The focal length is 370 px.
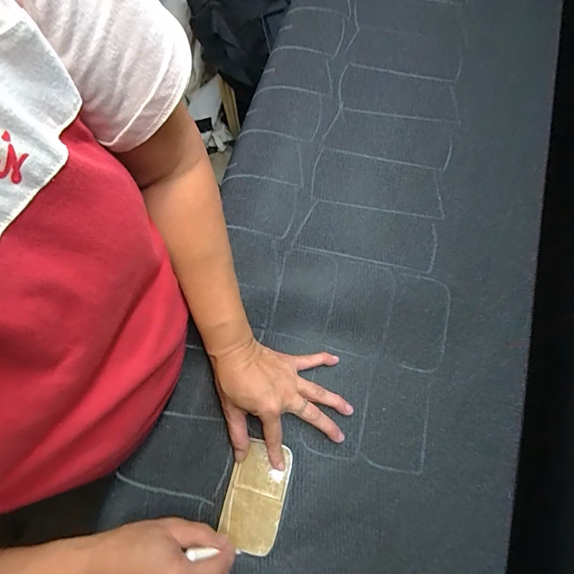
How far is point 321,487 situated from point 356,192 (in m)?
0.35

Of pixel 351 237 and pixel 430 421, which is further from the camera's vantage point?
pixel 351 237

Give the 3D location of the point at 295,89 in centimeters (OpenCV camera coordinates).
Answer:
(1.2, -27.6, 52.0)

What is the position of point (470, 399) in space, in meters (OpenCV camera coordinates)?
(0.201, 0.123, 0.410)

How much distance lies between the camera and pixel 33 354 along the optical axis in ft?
0.64

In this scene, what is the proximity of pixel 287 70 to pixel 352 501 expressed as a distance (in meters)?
0.55

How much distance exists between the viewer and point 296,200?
47.7 centimetres

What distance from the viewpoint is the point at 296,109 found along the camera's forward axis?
1.687 feet

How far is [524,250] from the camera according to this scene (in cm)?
46.1

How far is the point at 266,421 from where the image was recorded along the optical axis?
0.36m

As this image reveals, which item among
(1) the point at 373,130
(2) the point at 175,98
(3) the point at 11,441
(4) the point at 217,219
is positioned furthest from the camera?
(1) the point at 373,130

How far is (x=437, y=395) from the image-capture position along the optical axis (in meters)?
0.41

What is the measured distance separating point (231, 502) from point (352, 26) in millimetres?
652

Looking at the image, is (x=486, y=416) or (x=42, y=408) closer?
(x=42, y=408)

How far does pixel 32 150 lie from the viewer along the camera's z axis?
158 mm

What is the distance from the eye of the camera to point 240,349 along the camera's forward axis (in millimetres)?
378

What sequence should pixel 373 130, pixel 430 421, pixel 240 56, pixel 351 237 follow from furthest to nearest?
pixel 240 56 → pixel 373 130 → pixel 351 237 → pixel 430 421

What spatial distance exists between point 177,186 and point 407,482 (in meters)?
0.37

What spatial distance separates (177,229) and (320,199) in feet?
0.69

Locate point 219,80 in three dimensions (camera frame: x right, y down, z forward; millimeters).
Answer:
(-210, -646, 1167)

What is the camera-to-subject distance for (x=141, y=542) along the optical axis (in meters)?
0.30

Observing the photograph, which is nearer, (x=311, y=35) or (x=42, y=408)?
(x=42, y=408)

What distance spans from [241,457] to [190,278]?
7.56 inches
